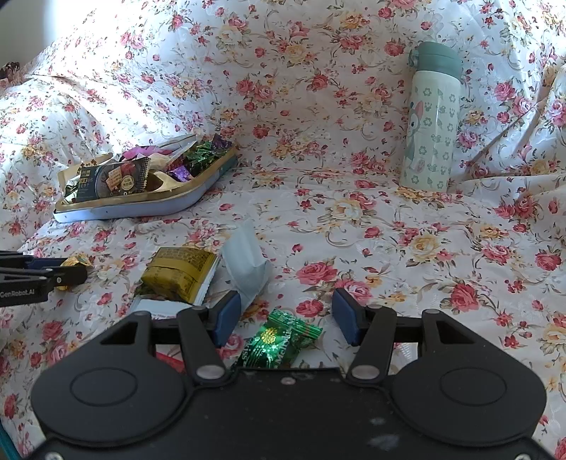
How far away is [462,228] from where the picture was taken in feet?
0.68

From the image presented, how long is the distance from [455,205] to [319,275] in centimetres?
17.2

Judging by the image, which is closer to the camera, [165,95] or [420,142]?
[420,142]

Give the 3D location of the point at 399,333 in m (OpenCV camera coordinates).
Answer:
(0.039, 0.036, 0.084)

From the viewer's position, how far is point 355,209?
0.819 ft

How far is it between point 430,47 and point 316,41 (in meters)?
0.14

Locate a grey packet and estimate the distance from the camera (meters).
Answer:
(245, 264), 0.151 meters

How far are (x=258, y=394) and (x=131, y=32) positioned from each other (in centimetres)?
48.0

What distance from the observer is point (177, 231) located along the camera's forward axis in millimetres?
252

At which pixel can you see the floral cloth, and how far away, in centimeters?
[389,230], 21.9 centimeters

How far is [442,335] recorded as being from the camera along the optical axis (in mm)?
74

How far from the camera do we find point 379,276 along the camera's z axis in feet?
0.58

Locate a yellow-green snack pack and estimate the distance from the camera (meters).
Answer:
(178, 274), 0.169 meters

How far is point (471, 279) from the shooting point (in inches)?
6.26

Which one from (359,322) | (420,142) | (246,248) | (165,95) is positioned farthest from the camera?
(165,95)

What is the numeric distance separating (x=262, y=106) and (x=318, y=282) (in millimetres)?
294

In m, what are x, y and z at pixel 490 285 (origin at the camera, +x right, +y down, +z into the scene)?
(0.147, 0.038, 0.151)

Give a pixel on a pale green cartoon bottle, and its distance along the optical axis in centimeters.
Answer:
[429,120], 25.0 centimeters

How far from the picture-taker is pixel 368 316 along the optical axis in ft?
0.30

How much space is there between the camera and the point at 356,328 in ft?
0.29

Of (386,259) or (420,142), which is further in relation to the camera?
(420,142)

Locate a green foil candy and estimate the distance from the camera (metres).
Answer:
(278, 345), 0.126 metres
